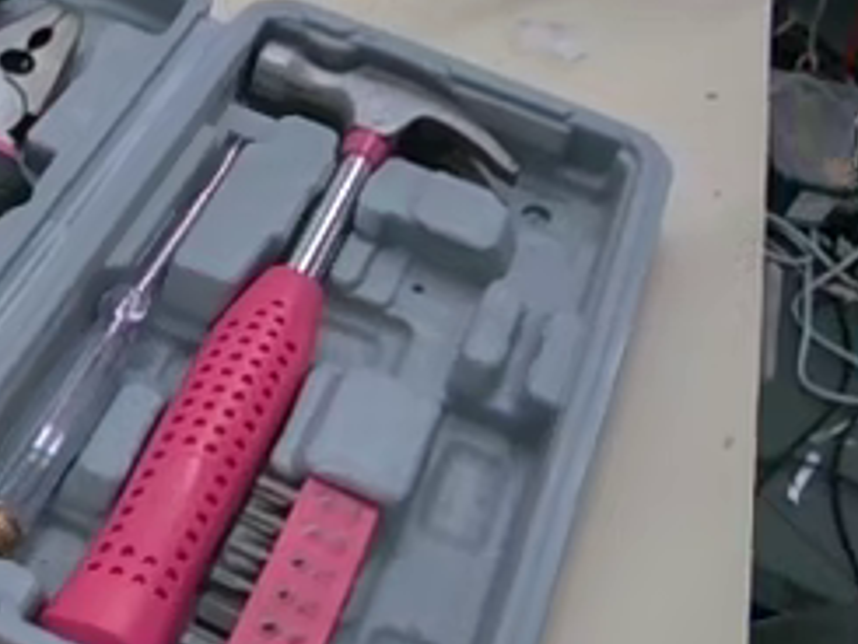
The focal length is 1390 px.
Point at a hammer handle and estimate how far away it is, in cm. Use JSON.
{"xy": [127, 600], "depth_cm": 24.3}
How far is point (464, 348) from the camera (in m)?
0.307
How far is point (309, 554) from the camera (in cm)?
25.6
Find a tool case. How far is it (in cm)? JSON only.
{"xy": [453, 400], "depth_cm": 30.2}
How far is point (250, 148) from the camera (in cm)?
33.7
